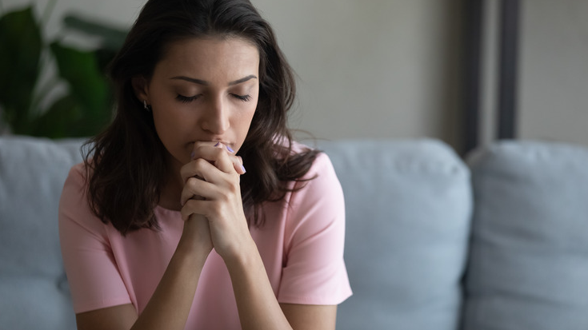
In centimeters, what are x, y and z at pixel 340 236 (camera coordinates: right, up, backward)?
(9, -14, -111)

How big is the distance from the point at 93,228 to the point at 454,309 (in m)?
0.89

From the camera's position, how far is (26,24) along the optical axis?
79.3 inches

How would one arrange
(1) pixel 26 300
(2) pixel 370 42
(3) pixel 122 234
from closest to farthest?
(3) pixel 122 234 → (1) pixel 26 300 → (2) pixel 370 42

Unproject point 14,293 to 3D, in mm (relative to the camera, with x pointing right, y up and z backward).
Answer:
(-618, -285, -1302)

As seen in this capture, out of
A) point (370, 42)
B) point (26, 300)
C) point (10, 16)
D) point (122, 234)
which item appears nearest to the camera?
point (122, 234)

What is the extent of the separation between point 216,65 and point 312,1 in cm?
180

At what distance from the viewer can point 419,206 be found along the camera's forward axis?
1.43 m

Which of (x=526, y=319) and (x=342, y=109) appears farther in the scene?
(x=342, y=109)

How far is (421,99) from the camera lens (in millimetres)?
2785

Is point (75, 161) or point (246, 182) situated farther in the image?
point (75, 161)

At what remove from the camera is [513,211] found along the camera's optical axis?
4.75 feet

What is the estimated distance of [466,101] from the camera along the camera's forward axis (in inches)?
109

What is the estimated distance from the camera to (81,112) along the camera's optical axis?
2.02 meters

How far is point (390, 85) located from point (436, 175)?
4.33ft

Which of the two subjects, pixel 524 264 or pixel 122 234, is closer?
pixel 122 234

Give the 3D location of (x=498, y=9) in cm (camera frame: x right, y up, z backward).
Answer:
(91, 70, -263)

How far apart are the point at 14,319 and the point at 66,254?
0.33m

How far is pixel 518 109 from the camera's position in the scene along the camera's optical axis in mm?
2530

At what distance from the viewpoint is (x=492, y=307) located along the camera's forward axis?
56.3 inches

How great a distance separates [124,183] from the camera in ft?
3.63

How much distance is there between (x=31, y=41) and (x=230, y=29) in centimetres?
138

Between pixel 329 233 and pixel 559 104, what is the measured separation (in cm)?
172
